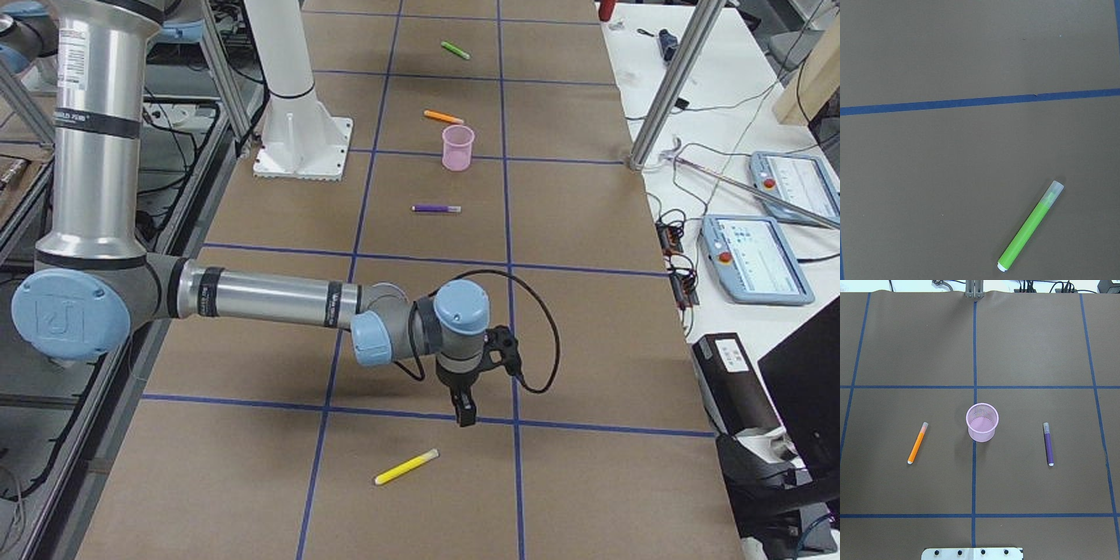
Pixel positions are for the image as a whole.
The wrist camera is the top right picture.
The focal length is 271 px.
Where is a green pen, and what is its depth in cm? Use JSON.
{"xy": [1031, 226], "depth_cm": 34.7}
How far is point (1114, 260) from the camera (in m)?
0.37
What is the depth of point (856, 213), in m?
0.34
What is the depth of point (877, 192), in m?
0.34
